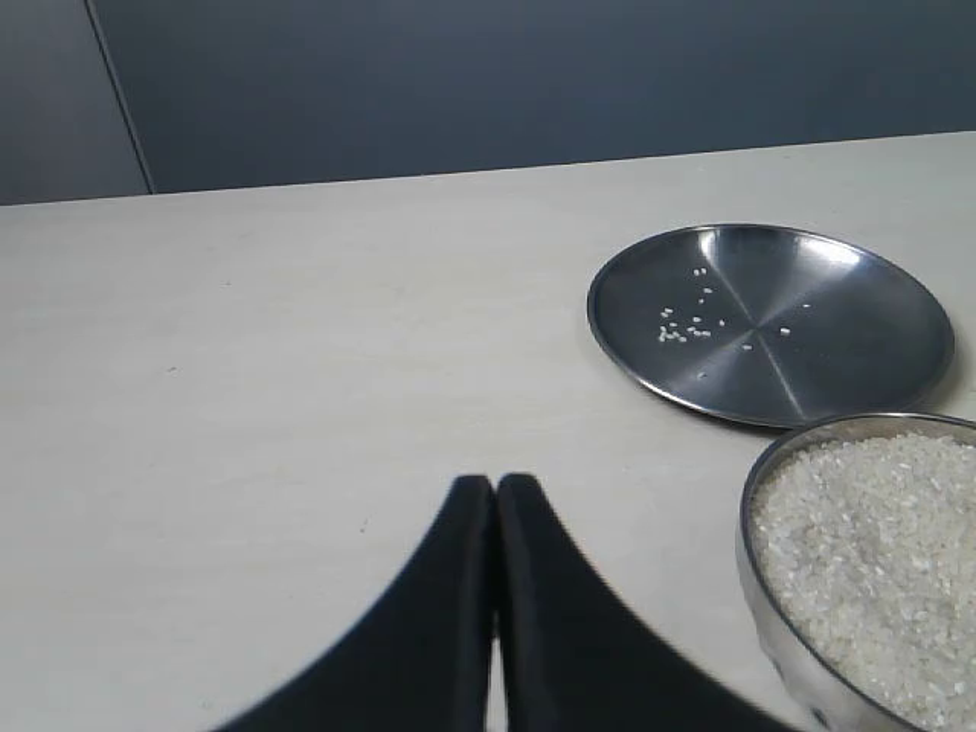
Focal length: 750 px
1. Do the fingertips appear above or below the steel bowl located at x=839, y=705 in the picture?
above
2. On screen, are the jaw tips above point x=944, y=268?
no
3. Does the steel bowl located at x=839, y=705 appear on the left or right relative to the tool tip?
right
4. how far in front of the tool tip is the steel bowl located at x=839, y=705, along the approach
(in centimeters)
6.2cm
